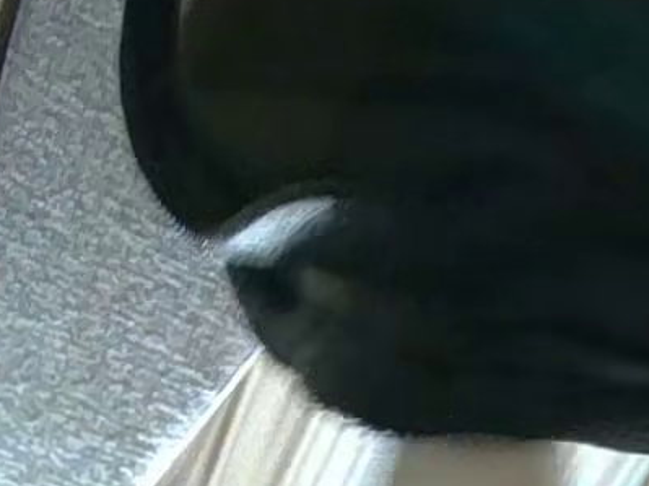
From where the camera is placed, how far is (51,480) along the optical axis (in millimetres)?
951

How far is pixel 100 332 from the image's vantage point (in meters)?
0.874

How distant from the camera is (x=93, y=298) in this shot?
0.859 m

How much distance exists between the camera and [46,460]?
3.089 feet
